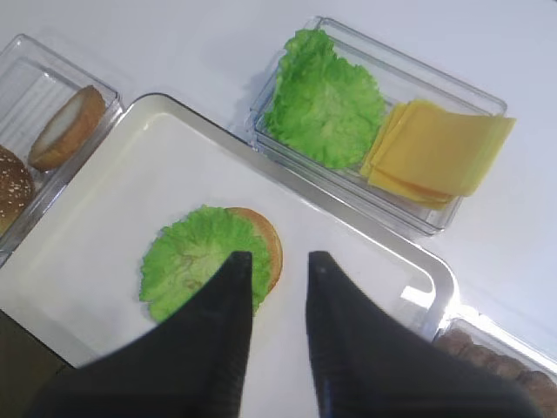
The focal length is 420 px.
* **the cheese near (439, 151) width estimate:** 9.5 cm.
